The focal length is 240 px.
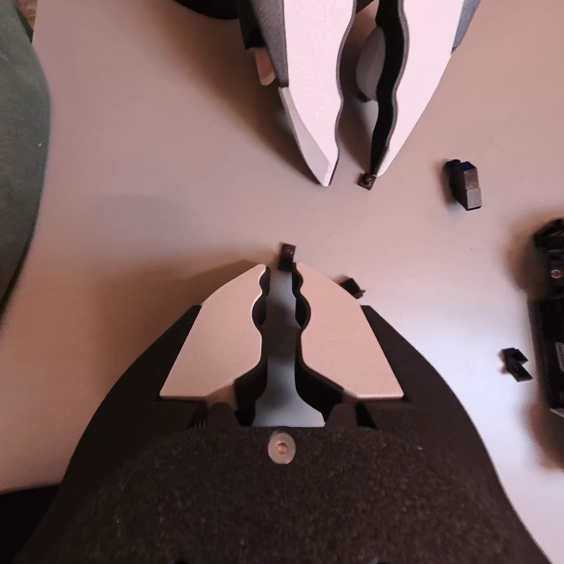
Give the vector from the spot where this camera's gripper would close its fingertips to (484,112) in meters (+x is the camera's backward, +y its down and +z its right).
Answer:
(-0.005, -0.099, 0.128)

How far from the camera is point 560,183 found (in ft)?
0.49

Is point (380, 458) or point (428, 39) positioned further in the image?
point (428, 39)

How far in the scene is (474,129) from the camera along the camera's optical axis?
14.9cm

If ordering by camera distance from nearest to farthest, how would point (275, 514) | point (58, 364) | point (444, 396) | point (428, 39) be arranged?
point (275, 514) → point (444, 396) → point (428, 39) → point (58, 364)

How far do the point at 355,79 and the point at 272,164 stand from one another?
7.5 cm

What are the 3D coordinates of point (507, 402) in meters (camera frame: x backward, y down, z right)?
(-0.146, 0.075, 0.139)

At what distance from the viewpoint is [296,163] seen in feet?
0.49

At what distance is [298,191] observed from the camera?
148mm

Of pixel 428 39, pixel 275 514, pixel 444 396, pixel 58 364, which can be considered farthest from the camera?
pixel 58 364

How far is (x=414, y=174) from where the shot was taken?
149 millimetres

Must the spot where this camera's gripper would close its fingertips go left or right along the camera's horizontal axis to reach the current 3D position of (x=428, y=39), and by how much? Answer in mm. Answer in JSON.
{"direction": "right", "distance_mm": 61}

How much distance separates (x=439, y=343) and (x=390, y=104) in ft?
0.45

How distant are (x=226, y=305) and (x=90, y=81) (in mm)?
176

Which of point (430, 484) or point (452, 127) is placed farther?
point (452, 127)

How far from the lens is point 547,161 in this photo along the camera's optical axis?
149 millimetres

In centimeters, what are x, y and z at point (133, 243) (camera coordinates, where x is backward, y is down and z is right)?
(-14.8, -2.4, -9.3)

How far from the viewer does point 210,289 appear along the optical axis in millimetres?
147

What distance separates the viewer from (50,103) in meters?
0.15

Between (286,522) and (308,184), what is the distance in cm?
15.0

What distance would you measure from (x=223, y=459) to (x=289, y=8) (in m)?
0.14

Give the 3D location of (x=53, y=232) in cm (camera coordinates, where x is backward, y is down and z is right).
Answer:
(-14.7, -3.1, -14.2)

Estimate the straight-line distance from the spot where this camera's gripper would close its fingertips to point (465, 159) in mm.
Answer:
134

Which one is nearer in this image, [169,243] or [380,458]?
[380,458]

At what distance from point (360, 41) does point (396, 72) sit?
0.07 m

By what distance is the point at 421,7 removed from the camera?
0.298 feet

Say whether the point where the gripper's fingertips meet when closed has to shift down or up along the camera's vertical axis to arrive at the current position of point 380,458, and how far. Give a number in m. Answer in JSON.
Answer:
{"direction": "down", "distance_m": 0.044}
